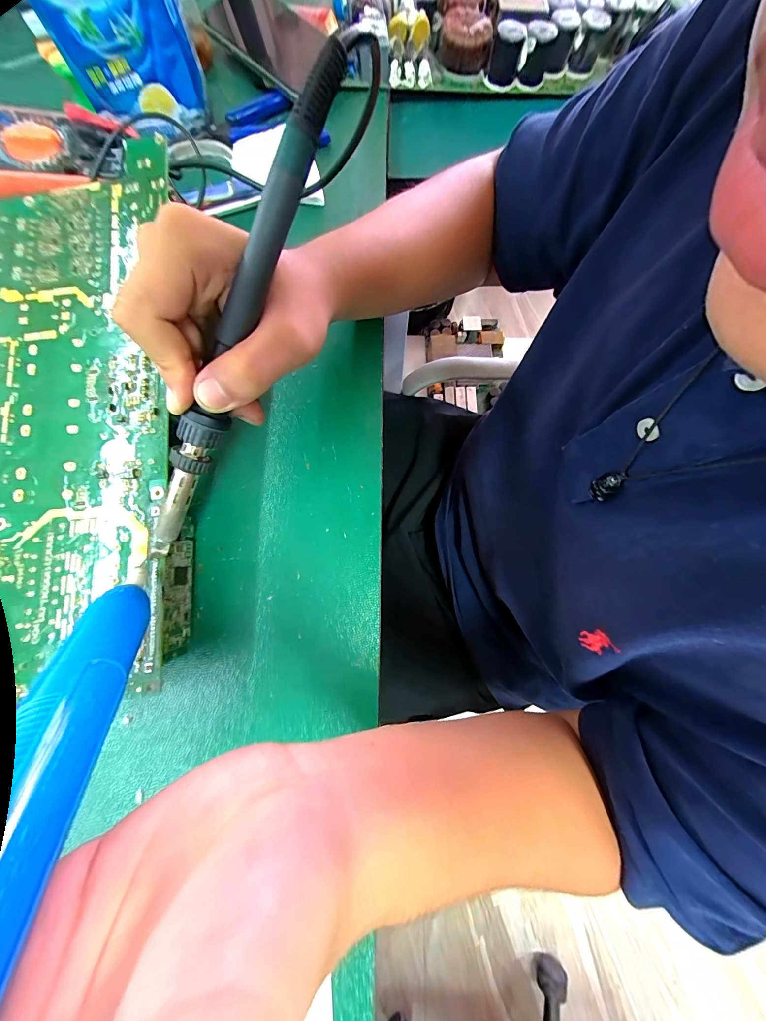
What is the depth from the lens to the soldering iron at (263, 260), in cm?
15.3
